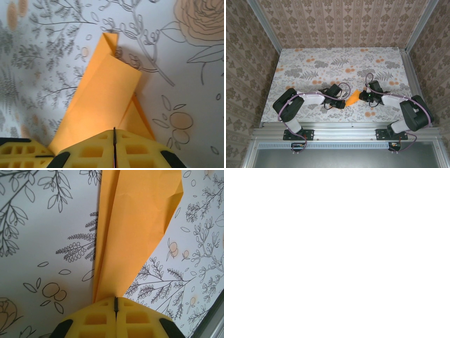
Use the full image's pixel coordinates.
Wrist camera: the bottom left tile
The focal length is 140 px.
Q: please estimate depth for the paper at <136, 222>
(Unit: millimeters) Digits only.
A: 95
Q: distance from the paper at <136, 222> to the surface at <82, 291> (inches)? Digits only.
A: 2.3
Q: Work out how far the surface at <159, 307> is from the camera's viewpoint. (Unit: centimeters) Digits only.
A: 12.0
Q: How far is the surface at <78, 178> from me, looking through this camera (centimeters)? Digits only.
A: 7.5
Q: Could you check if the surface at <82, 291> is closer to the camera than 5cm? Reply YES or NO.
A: NO
